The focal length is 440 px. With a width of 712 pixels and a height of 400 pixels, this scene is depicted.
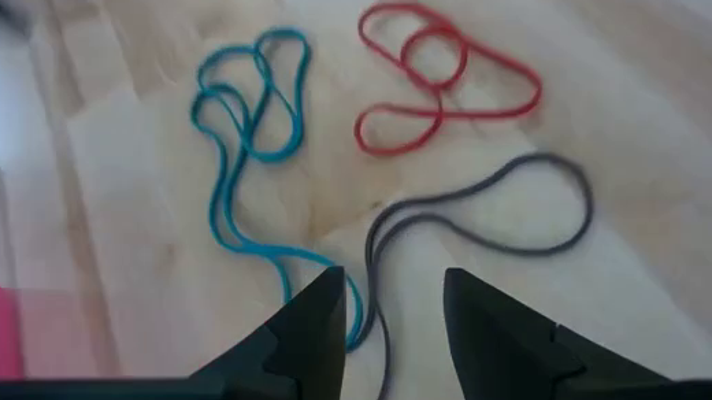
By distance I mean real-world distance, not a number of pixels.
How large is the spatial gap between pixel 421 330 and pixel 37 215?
0.646 feet

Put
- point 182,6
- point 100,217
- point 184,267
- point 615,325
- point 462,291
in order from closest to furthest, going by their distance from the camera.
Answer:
point 462,291 → point 615,325 → point 184,267 → point 100,217 → point 182,6

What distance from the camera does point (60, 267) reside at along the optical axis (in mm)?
200

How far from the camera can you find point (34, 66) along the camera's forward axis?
26.7 centimetres

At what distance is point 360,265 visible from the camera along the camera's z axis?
6.24 inches

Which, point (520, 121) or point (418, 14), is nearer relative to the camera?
point (520, 121)

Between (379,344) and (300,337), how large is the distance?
0.083 meters

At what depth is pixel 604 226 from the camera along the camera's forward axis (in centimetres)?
14.0

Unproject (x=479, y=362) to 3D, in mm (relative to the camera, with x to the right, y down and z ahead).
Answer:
(23, 30, 82)

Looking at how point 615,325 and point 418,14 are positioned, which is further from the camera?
point 418,14

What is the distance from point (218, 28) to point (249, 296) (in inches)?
5.66

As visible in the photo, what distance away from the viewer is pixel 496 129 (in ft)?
0.536

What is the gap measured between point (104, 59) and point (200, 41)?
0.064 meters

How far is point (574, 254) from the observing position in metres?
0.139

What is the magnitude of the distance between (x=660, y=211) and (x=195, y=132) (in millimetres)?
187

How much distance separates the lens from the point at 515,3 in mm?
182

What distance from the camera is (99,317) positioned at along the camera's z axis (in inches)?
7.22

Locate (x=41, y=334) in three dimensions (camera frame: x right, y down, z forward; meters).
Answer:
(-0.136, 0.058, 0.189)

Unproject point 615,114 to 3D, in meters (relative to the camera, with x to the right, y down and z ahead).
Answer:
(0.089, -0.029, 0.152)

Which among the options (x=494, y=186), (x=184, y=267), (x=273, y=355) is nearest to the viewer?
(x=273, y=355)

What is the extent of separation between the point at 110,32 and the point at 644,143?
0.899ft

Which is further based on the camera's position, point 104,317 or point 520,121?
point 104,317

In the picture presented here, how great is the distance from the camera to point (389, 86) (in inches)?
7.26
